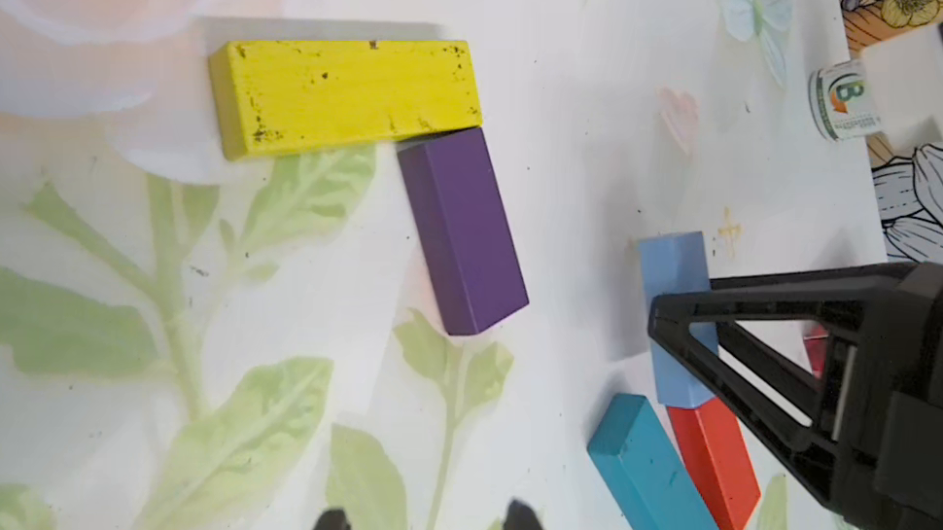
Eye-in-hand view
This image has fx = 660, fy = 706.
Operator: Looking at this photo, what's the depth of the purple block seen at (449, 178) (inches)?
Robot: 8.5
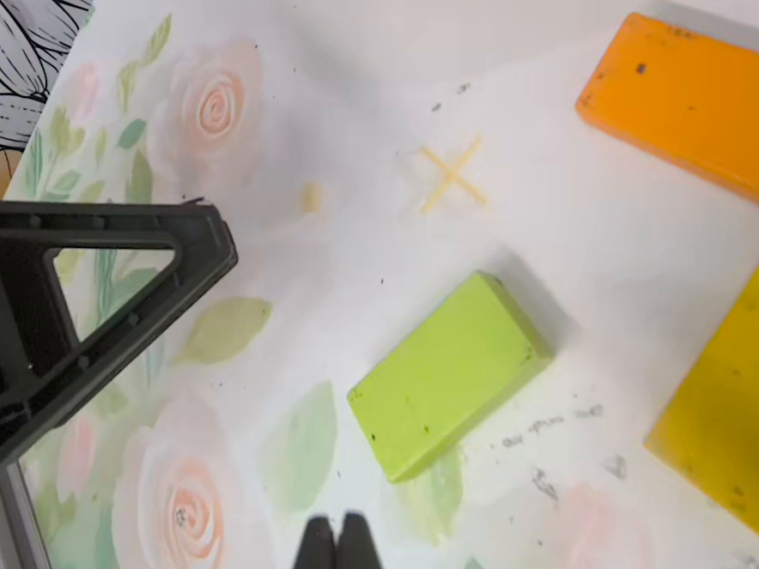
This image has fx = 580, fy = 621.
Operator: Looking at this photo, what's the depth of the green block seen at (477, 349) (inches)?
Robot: 6.6
